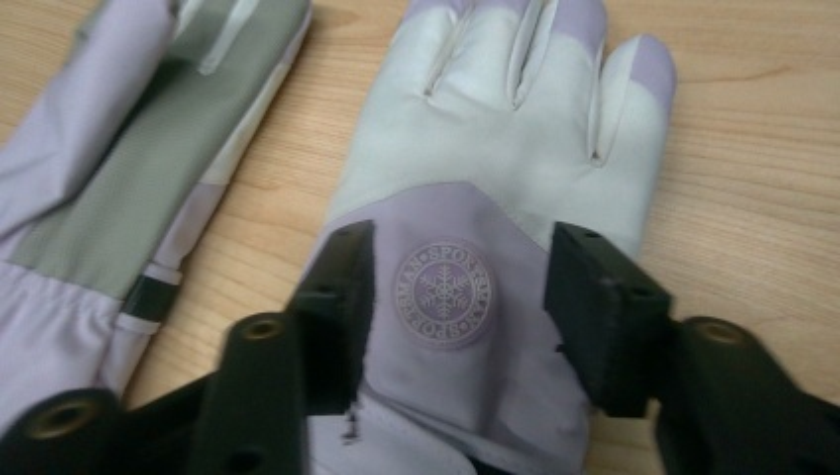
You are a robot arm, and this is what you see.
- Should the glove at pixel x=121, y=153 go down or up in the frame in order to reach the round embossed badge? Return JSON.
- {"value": "down"}
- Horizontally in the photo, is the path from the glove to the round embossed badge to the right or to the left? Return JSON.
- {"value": "right"}
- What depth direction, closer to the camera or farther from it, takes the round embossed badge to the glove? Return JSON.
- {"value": "farther"}
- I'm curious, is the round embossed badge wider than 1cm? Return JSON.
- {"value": true}
